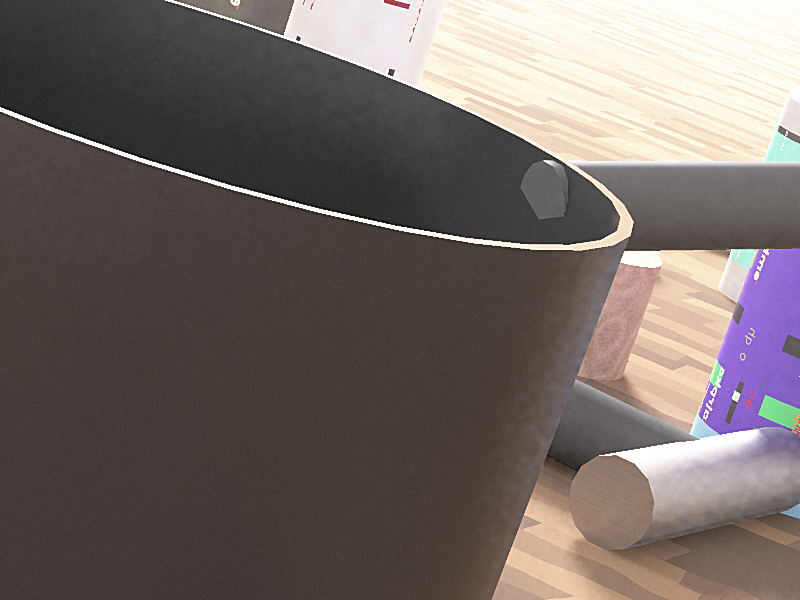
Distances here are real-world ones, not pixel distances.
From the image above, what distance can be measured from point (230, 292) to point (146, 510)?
46mm

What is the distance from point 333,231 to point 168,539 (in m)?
0.07

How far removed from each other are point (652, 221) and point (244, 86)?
4.51 inches

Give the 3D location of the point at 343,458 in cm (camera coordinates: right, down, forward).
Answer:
(-1.1, 3.1, 51.7)

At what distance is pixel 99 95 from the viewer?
26.76 inches

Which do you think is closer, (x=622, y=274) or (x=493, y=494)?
(x=493, y=494)

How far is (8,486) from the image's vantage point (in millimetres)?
506

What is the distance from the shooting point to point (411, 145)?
2.200 feet

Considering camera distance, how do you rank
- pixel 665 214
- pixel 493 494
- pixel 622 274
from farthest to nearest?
pixel 622 274
pixel 665 214
pixel 493 494

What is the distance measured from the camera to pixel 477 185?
25.88 inches

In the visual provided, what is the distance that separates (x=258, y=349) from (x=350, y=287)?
0.068 ft

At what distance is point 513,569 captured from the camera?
0.71 metres

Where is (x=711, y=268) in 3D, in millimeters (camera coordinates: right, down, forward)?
(140, -14, 1199)

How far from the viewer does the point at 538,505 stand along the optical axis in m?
0.77

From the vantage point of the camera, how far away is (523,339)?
21.12 inches

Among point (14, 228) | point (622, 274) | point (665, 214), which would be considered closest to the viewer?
point (14, 228)

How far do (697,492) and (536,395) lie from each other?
0.22 m

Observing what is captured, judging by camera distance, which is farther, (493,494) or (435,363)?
(493,494)

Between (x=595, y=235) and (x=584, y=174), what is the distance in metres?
0.02

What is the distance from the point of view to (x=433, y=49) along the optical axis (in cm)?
157.9

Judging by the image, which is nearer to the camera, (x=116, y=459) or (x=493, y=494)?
(x=116, y=459)

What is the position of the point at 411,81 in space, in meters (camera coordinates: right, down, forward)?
(0.004, -0.080, 0.975)

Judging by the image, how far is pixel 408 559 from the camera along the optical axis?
21.23 inches
